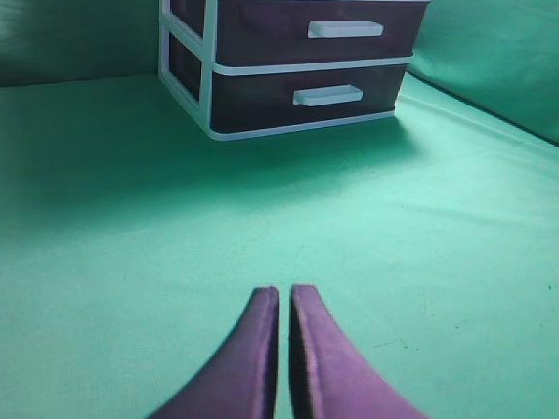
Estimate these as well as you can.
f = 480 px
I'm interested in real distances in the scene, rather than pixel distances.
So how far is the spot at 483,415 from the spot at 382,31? distance from the spot at 483,415 to the spot at 382,31 is roughly 51.9 cm
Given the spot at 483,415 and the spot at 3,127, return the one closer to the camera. In the depth comparison of the spot at 483,415 and the spot at 3,127, the closer one is the spot at 483,415.
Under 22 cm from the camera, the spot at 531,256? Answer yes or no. No.
